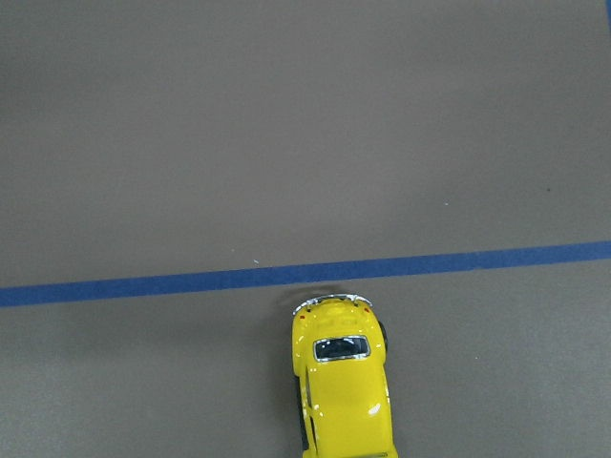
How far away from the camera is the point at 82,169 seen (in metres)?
0.239

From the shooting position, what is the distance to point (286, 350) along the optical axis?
0.762 ft

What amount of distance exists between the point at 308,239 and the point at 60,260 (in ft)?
0.436

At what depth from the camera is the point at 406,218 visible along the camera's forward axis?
24.0 cm

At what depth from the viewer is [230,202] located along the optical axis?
0.784 feet

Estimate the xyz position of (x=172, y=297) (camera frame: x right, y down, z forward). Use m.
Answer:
(-0.071, 0.037, 0.234)

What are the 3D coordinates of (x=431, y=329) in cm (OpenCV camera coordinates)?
(6.8, 5.5, 23.6)

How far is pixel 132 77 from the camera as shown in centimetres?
24.3

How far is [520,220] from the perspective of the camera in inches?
9.50

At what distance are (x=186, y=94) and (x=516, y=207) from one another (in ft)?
0.628

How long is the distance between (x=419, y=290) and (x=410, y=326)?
0.065 ft

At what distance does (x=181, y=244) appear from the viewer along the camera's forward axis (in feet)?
0.777

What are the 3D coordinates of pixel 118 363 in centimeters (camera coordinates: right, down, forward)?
(-9.8, 7.1, 23.1)

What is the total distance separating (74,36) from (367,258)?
0.203 meters

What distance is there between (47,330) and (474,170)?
0.805 ft

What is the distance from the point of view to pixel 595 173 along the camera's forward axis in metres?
0.244

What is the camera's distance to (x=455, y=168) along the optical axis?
0.243 metres

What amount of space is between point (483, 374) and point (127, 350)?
0.621ft
